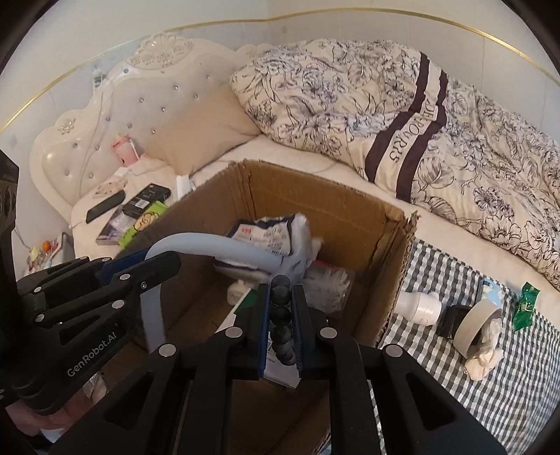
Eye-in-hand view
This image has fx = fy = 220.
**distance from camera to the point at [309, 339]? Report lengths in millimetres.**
77 mm

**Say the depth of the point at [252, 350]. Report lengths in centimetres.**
7.3 cm

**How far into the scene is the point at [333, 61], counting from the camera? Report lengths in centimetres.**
53.5 cm

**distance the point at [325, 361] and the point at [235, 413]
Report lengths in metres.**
0.208 m

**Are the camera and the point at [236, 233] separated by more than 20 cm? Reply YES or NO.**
YES

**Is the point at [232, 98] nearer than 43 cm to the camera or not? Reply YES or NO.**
NO

